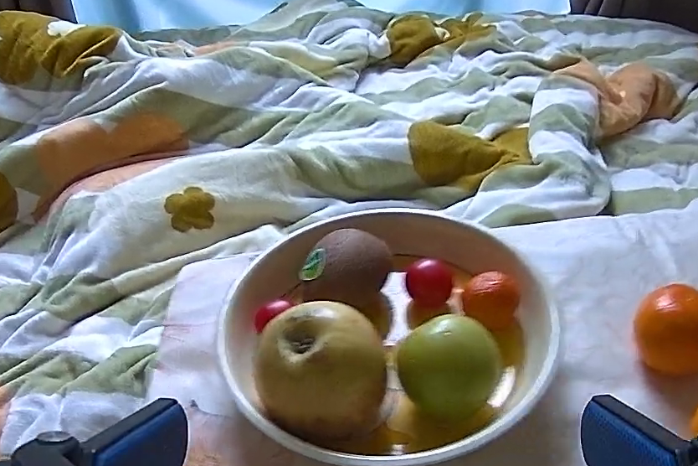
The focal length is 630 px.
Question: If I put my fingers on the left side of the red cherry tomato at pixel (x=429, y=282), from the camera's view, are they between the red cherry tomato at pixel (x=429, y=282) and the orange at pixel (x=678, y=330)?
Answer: no

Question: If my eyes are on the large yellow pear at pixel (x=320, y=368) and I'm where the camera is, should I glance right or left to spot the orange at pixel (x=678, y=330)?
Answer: right

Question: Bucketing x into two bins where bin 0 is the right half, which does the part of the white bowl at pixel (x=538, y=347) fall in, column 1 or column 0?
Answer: column 0

